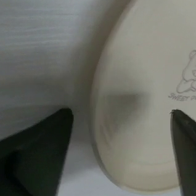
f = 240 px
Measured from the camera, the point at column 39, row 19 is 0.119 m away.
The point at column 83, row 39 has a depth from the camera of 0.132 m.
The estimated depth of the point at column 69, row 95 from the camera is 0.146 m.
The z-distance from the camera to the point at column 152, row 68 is 0.162 m.
